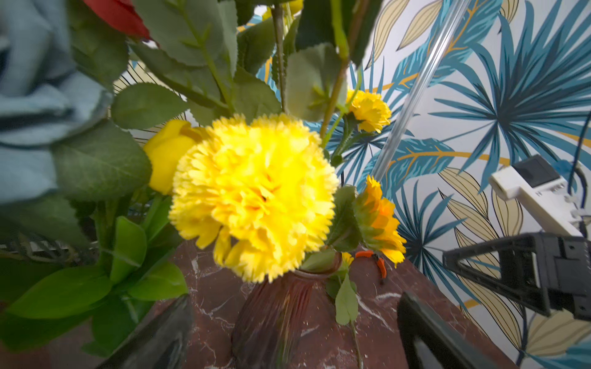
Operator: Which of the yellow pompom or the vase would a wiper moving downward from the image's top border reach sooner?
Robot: the yellow pompom
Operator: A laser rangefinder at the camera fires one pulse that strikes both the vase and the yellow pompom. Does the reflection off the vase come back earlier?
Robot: no
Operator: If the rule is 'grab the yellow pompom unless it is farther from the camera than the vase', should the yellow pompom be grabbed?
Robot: yes
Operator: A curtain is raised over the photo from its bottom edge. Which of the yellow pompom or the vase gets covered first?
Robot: the vase
